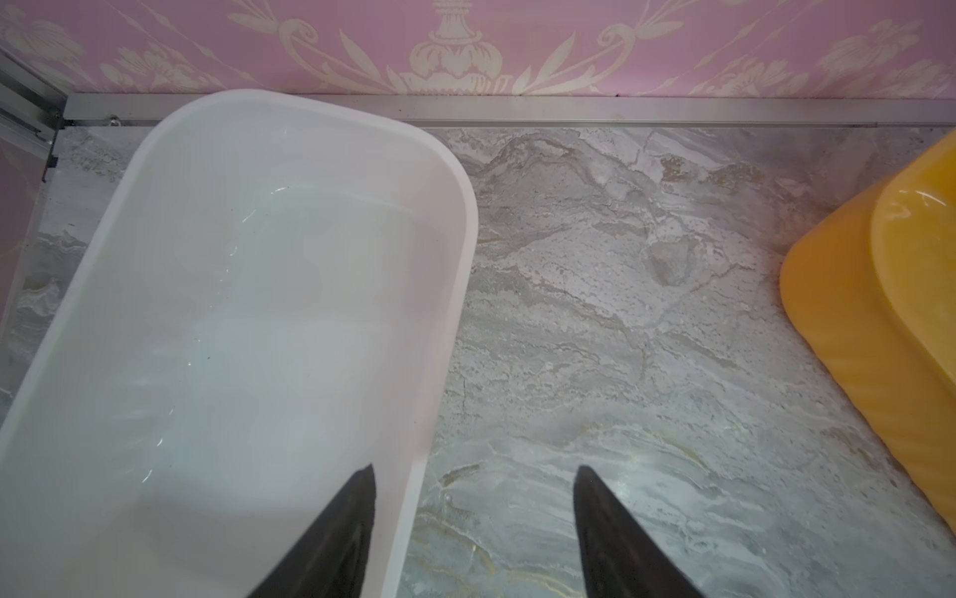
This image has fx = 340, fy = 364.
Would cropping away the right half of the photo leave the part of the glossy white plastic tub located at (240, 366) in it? yes
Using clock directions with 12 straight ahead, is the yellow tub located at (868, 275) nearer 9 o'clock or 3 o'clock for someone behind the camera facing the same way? 3 o'clock
